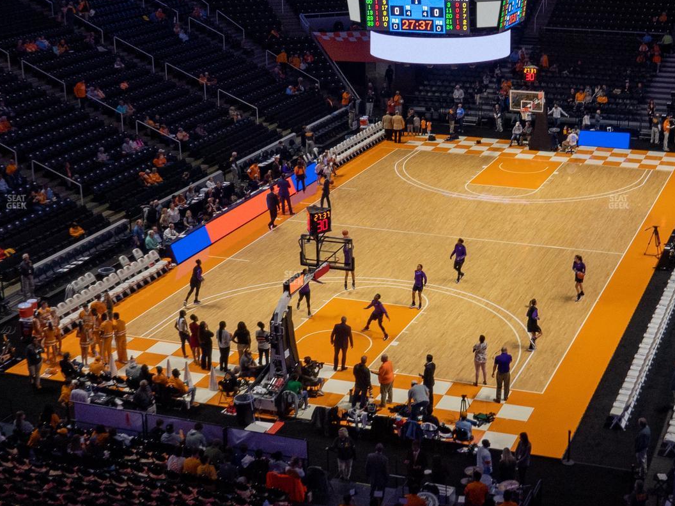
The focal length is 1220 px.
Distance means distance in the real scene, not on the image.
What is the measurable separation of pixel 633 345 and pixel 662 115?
1891cm

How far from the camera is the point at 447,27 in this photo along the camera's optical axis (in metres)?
27.3

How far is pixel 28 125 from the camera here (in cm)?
3403

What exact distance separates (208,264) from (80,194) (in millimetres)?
4228

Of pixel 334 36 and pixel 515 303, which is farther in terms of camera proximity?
pixel 334 36

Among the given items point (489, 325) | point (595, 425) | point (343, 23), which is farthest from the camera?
point (343, 23)

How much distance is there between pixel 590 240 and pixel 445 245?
3771 mm

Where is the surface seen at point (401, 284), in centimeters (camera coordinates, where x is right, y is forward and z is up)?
(150, 2826, -73)

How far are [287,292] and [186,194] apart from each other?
1067 cm

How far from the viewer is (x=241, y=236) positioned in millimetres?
32419

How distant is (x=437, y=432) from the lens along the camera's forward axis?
2065 cm

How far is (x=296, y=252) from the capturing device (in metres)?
30.8

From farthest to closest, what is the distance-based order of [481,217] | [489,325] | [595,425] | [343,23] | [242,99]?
1. [343,23]
2. [242,99]
3. [481,217]
4. [489,325]
5. [595,425]

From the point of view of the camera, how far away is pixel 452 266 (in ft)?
95.7

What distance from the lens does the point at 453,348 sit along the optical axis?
2464cm

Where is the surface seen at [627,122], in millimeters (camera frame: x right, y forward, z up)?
(9986, 41226, 4482)

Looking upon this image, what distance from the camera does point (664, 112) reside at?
41345 millimetres

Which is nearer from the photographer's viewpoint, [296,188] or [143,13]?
[296,188]

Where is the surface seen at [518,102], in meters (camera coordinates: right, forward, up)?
(6.36, 42.47, 5.31)

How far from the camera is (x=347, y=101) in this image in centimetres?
4332

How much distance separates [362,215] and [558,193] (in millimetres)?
6024

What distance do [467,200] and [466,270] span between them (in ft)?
20.4

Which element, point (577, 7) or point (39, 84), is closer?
point (39, 84)
